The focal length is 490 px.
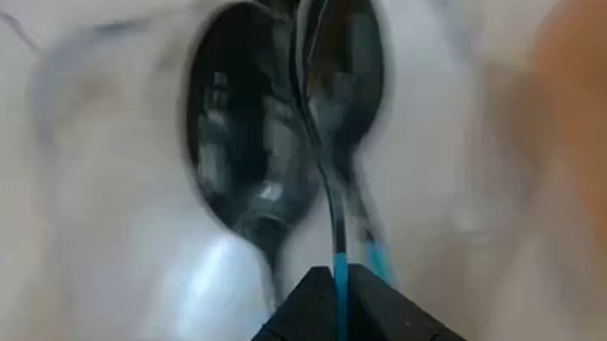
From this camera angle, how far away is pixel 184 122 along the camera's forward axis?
0.153m

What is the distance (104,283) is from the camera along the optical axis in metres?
0.143

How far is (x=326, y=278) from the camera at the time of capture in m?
0.096

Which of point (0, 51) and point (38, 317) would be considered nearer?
point (38, 317)

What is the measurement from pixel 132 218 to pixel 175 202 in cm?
1.4

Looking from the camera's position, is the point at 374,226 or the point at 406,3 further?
the point at 406,3

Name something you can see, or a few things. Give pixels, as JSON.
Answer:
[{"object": "thin spoon", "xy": [331, 63]}]

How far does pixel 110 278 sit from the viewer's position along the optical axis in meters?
0.144

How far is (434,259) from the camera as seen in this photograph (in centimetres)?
15.1

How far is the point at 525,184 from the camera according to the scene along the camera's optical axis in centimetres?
16.0

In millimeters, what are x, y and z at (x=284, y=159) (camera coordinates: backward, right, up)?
(-137, -5, 3)

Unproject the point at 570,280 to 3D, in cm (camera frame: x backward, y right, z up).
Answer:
(-15.2, 8.4, -3.5)

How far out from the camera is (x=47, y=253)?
0.475 ft

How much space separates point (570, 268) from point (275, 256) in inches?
3.69

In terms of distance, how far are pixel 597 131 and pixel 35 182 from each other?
7.34 inches

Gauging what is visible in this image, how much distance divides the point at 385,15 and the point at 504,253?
91 mm

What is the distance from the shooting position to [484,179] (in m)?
0.160
